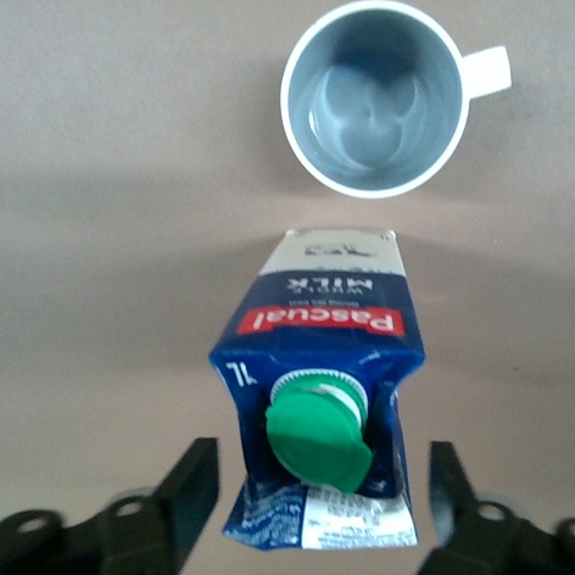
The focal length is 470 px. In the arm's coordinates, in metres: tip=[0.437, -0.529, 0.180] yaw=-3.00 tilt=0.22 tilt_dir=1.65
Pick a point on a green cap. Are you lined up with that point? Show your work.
Green cap: at (318, 436)
Going straight down, the gripper lands at: (323, 476)
Error right in the picture: about 0.001 m
Error up in the picture: about 0.025 m
Picture right, in the arm's axes = (cos(yaw), sin(yaw)) = (cos(-3.00), sin(-3.00)) = (-0.990, -0.141)
Picture up, in the arm's axes = (-sin(yaw), cos(yaw)) = (0.141, -0.990)
Move = error right * picture right + error up * picture up = 0.001 * (-0.990, -0.141) + 0.025 * (0.141, -0.990) = (0.003, -0.025) m
Target = tip + move = (0.437, -0.529) + (0.003, -0.025) = (0.440, -0.554) m
Distance to move = sqrt(0.003^2 + (-0.025)^2) = 0.025 m
Lined up (within 0.02 m)? 0.025 >= 0.02, so no
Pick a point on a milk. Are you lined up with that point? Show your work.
Milk: at (325, 378)
Going straight down, the gripper lands at: (323, 476)
Error right in the picture: about 0.003 m
Error up in the picture: about 0.041 m
Picture right, in the arm's axes = (cos(yaw), sin(yaw)) = (cos(-3.00), sin(-3.00)) = (-0.990, -0.141)
Picture up, in the arm's axes = (-sin(yaw), cos(yaw)) = (0.141, -0.990)
Move = error right * picture right + error up * picture up = 0.003 * (-0.990, -0.141) + 0.041 * (0.141, -0.990) = (0.003, -0.041) m
Target = tip + move = (0.437, -0.529) + (0.003, -0.041) = (0.440, -0.570) m
Distance to move = sqrt(0.003^2 + (-0.041)^2) = 0.041 m
Lined up (within 0.02 m)? 0.041 >= 0.02, so no
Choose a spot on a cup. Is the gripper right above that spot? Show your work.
Cup: at (374, 98)
Going straight down, the gripper lands at: (323, 476)
Error right in the picture: about 0.025 m
Error up in the picture: about 0.138 m
Picture right, in the arm's axes = (cos(yaw), sin(yaw)) = (cos(-3.00), sin(-3.00)) = (-0.990, -0.141)
Picture up, in the arm's axes = (-sin(yaw), cos(yaw)) = (0.141, -0.990)
Move = error right * picture right + error up * picture up = 0.025 * (-0.990, -0.141) + 0.138 * (0.141, -0.990) = (-0.005, -0.140) m
Target = tip + move = (0.437, -0.529) + (-0.005, -0.140) = (0.432, -0.669) m
Distance to move = sqrt((-0.005)^2 + (-0.140)^2) = 0.140 m
Lined up (within 0.02 m)? 0.140 >= 0.02, so no
